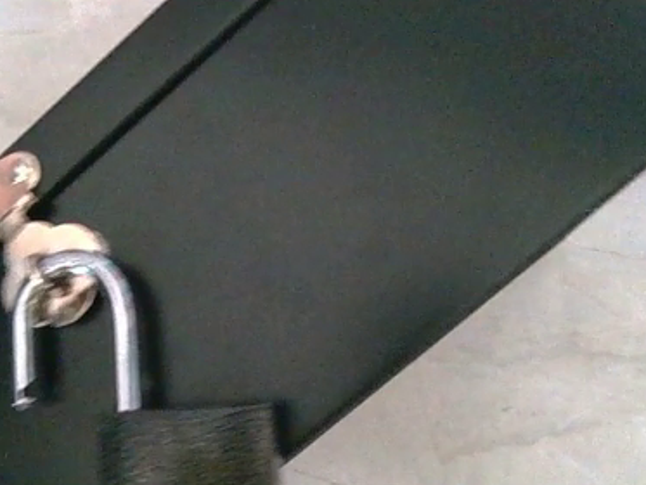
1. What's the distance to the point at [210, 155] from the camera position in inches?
Approx. 5.8in.
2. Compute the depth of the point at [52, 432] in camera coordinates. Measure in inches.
Approx. 5.6in.
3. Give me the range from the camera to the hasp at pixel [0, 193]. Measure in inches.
Approx. 5.8in.
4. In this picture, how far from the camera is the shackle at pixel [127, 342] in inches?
Approx. 5.5in.
